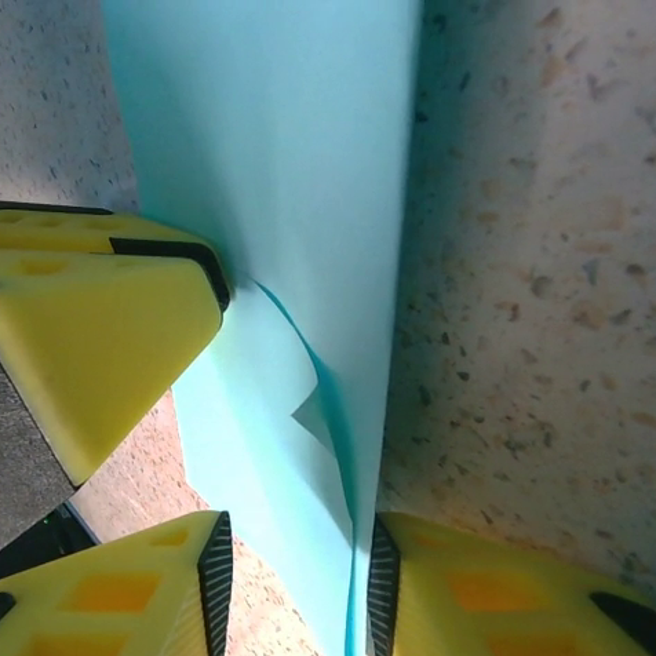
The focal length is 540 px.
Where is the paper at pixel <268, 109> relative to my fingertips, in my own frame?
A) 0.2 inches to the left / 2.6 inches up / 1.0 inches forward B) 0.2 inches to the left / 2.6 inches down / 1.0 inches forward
A)
